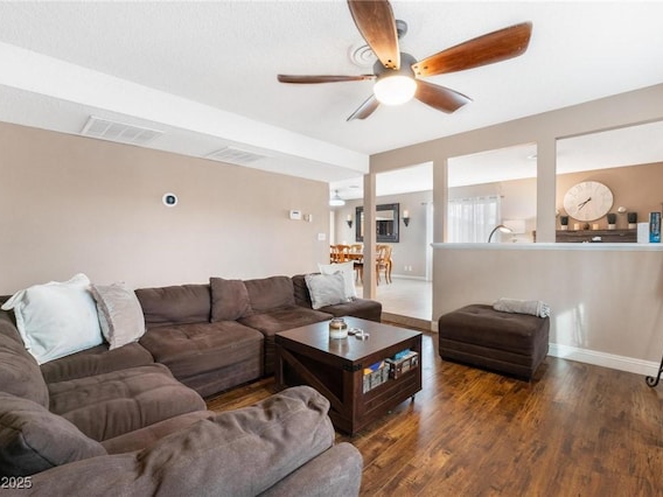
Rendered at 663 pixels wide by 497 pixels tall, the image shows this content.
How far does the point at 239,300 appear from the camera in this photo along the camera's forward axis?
3096 millimetres

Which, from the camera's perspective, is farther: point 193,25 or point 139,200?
point 139,200

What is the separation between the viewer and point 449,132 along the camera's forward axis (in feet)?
12.5

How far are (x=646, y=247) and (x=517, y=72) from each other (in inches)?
72.8

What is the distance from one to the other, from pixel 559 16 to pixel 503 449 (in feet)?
8.25

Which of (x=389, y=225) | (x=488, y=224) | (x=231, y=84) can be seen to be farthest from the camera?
(x=389, y=225)

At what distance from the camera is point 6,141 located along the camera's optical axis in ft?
9.62

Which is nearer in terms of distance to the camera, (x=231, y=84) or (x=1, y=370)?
(x=1, y=370)

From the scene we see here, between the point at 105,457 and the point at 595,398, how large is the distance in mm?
2981

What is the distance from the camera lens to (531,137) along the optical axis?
3.31 metres

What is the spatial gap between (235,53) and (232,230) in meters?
2.52

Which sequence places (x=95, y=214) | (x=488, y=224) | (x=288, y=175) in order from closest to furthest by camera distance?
(x=95, y=214)
(x=288, y=175)
(x=488, y=224)

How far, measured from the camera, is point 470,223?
748 centimetres

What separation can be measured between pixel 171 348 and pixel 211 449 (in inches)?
71.9

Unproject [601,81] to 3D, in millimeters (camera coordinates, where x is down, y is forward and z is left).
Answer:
(-1366, 2595, -2206)

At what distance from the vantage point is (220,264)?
4337mm

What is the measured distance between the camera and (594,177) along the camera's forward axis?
234 inches

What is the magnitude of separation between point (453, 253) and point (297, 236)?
2.42m

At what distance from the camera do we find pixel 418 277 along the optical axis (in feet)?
28.1

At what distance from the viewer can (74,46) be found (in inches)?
88.3

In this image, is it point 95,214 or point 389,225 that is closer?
point 95,214

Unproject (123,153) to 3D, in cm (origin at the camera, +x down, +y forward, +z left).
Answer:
(-102, 354, 223)

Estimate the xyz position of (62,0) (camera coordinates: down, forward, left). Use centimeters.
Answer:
(-137, 183, 148)
